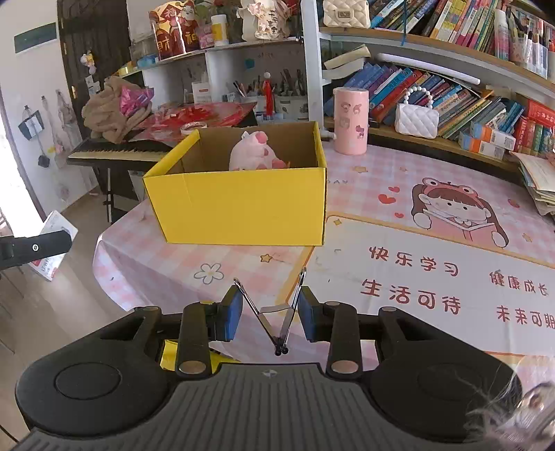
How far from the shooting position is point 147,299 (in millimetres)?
444

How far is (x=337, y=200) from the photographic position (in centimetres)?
44.6

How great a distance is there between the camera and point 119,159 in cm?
75.5

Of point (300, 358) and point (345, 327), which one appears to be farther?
point (300, 358)

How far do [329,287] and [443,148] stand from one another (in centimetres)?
57.1

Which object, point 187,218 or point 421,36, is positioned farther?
point 421,36

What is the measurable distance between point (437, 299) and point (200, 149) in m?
0.487

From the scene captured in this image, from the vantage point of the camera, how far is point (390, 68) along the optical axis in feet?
1.885

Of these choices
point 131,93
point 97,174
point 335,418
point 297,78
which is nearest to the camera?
point 335,418

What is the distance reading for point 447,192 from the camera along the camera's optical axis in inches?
17.62

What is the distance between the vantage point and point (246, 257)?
13.87 inches

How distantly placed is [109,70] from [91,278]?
1437 mm

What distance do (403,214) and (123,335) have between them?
43.5 cm

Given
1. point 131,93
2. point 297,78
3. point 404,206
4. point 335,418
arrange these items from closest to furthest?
point 335,418
point 404,206
point 297,78
point 131,93

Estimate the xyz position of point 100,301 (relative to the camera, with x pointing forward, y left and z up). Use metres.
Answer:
(1.227, 0.970, -0.411)

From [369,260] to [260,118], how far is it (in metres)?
0.705

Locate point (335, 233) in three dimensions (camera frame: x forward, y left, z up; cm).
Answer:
(37.6, -9.9, -0.4)

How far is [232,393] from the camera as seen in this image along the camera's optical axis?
1.90 inches

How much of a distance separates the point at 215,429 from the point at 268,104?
2.687ft

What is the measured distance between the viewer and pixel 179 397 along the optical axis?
4.5 cm

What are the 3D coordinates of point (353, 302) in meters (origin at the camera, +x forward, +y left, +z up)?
(0.279, -0.098, -0.082)

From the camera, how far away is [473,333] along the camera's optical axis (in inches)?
8.40

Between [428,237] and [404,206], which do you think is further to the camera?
[404,206]
